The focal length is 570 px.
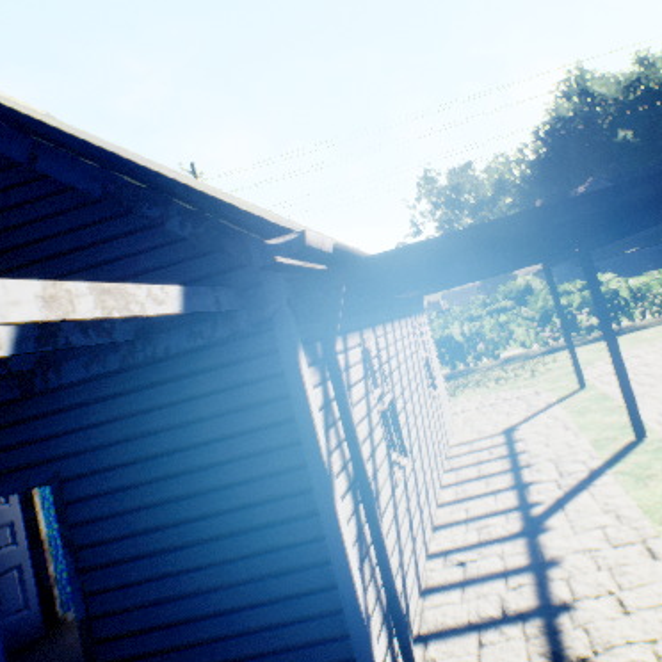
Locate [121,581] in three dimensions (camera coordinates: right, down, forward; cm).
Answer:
(-145, 175, 467)

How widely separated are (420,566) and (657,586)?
2407mm

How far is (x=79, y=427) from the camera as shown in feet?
15.4

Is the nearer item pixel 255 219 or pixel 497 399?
pixel 255 219

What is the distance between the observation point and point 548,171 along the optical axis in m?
69.5

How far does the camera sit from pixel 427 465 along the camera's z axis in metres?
8.48

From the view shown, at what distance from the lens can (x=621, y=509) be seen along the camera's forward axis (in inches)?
245

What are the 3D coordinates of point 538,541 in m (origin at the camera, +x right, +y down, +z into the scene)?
(2.25, 2.21, 6.18)

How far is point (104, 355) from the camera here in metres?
4.56

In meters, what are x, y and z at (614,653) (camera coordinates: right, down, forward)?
(2.03, 2.25, 4.13)

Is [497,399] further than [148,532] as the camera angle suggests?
Yes

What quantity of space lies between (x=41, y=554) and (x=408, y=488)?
5.11 metres

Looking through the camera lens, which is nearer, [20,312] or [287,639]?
[20,312]

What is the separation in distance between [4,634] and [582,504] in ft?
23.8

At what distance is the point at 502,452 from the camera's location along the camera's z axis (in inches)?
386

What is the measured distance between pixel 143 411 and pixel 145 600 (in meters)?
1.33

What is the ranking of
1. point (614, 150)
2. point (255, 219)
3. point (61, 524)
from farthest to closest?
point (614, 150) > point (61, 524) > point (255, 219)

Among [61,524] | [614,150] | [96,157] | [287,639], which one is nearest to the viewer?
[96,157]

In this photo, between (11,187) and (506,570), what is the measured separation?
5608 millimetres

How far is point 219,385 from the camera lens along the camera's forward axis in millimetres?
4400

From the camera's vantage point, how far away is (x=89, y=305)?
269 centimetres

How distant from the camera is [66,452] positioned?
15.5 ft

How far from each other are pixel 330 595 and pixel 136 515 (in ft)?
5.02
